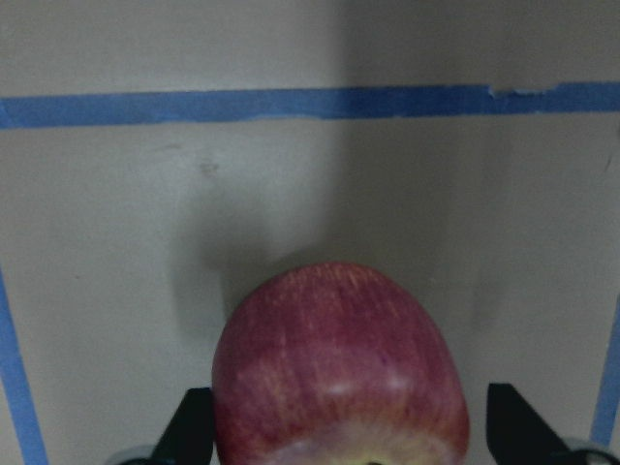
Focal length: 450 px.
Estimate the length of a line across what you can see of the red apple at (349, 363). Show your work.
Physical size ≈ 7.4 cm
Opposite edges: (214, 363), (452, 363)
Size in the image = 452 − 214 = 238 px
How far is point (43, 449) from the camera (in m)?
0.185
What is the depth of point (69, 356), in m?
0.173
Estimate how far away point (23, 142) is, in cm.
14.8
